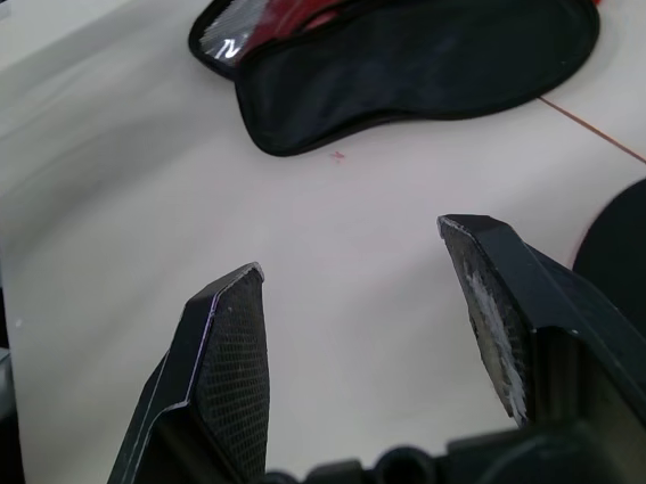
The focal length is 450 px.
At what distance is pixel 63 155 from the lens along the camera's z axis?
377mm

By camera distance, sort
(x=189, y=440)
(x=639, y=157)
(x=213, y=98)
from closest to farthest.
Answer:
(x=189, y=440) < (x=639, y=157) < (x=213, y=98)

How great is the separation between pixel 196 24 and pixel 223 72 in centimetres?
8.3

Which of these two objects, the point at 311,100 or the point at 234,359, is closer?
the point at 234,359

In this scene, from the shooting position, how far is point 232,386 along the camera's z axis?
75 mm

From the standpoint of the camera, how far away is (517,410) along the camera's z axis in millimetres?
70

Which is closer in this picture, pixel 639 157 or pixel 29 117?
pixel 639 157

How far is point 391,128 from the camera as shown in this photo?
1.015 feet

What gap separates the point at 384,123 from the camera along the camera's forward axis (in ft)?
1.03

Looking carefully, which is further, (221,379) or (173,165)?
(173,165)

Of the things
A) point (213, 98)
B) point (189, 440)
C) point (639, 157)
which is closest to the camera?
point (189, 440)

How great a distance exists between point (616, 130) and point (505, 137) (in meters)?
0.06

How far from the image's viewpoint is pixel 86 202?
341 millimetres

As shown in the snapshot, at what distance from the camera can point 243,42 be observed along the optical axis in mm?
382

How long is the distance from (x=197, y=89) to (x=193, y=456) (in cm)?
35.8

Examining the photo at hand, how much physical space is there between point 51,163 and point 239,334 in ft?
1.22

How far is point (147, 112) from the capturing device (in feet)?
1.25

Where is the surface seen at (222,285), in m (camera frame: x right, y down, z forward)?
(-0.019, 0.008, 0.084)

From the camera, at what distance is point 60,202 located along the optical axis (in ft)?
1.13

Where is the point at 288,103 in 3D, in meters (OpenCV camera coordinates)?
(-0.025, -0.102, 0.327)

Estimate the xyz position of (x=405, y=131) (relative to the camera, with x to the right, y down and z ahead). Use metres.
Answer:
(0.056, -0.075, 0.306)

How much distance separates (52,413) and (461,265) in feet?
0.86

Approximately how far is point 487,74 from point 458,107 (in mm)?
36
